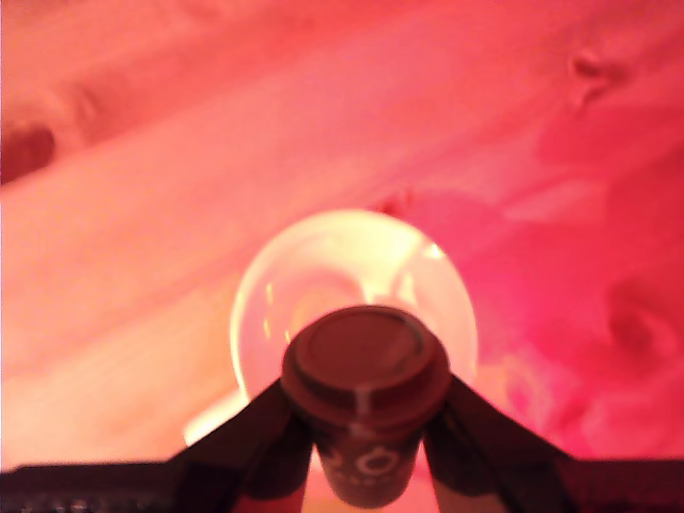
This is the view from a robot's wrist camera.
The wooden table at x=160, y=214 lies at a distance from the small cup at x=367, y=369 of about 19.2 cm.
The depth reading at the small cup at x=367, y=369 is 8.8 cm.
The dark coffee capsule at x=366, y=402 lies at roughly 8.5 cm from the camera.
